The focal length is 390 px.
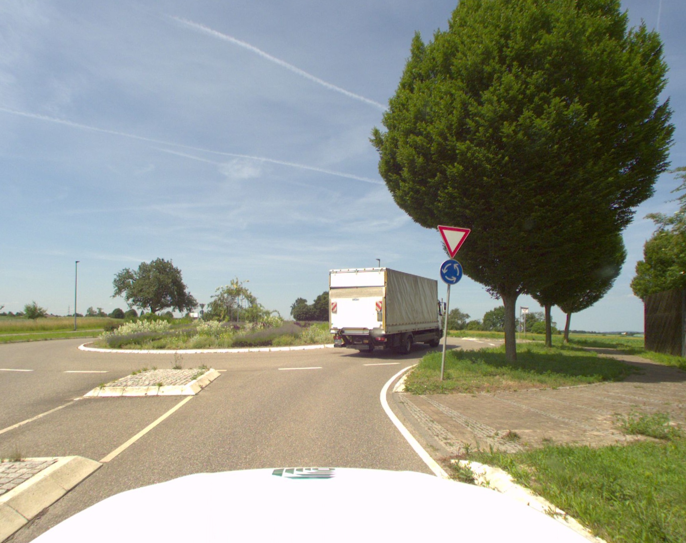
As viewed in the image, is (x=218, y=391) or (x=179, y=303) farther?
(x=179, y=303)

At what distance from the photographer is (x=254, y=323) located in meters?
23.8

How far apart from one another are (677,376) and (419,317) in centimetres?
933

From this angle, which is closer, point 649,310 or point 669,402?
point 669,402

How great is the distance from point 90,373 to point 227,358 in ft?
17.6

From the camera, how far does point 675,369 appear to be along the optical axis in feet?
42.7

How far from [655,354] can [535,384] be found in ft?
38.6

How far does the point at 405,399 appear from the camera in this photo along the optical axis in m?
7.49

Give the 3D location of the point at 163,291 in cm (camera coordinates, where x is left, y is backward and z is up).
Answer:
(3201, -6540, -344)

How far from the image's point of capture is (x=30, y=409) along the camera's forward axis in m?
6.05

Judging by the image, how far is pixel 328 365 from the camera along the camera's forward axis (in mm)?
13004

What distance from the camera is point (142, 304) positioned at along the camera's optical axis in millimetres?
67123

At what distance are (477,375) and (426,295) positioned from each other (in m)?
10.1

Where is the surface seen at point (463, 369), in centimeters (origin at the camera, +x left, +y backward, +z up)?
(-320, -1062, -264)

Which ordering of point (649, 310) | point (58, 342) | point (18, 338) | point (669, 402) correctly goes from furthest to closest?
point (18, 338), point (58, 342), point (649, 310), point (669, 402)

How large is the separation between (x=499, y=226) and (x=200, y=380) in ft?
27.0

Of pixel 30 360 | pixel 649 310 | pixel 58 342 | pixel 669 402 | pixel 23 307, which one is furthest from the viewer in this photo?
pixel 23 307

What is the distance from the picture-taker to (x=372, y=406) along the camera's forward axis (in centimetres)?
694

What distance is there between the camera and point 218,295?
2871cm

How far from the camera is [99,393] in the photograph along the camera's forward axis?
24.1ft

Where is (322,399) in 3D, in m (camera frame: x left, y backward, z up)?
(0.42, -7.32, -2.47)

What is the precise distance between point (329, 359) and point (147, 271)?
61.8m

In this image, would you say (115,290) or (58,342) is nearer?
(58,342)
